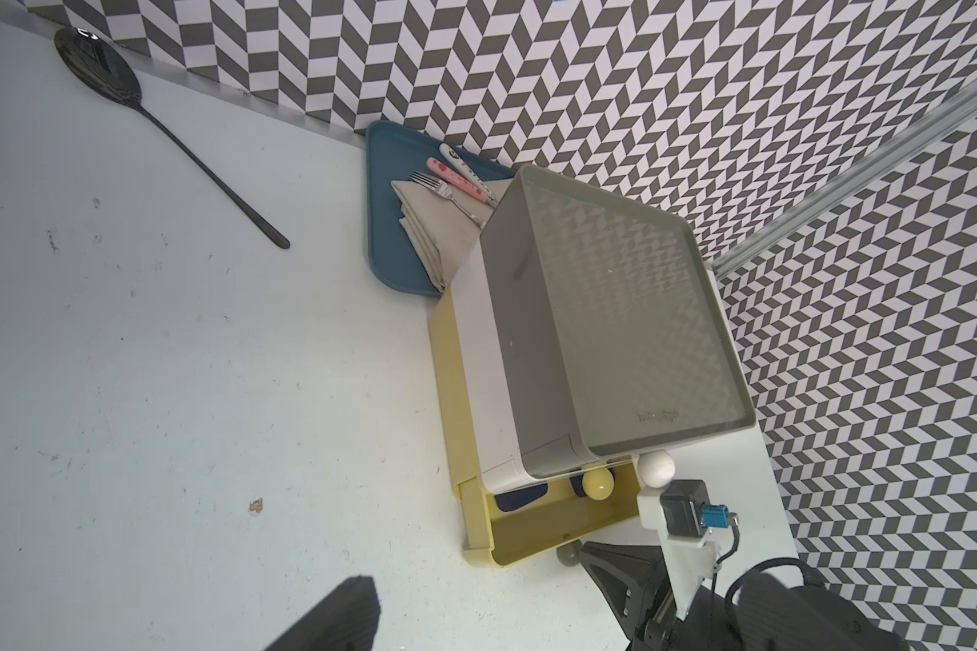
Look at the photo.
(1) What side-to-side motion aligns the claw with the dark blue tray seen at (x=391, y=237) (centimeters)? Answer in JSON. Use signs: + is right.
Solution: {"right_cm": -16.7}
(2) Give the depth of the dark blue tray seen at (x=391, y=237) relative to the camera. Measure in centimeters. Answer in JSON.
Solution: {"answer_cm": 43.3}
